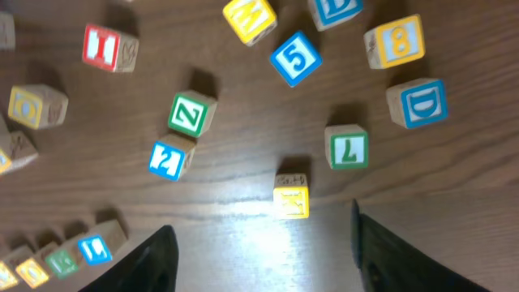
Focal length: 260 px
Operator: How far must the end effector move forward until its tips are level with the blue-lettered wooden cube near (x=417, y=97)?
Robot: About 12.1 cm
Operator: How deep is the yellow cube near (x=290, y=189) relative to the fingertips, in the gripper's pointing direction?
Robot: About 12.0 cm
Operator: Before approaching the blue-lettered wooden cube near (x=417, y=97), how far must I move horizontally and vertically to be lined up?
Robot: 11.9 cm to the right, 2.2 cm up
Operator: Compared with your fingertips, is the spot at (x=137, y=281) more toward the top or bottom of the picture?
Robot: Bottom
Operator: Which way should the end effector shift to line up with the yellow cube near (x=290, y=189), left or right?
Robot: Right
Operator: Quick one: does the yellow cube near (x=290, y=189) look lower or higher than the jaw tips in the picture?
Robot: Higher
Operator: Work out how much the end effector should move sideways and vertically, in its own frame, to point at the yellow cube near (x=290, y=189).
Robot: 2.8 cm to the right, 5.8 cm down
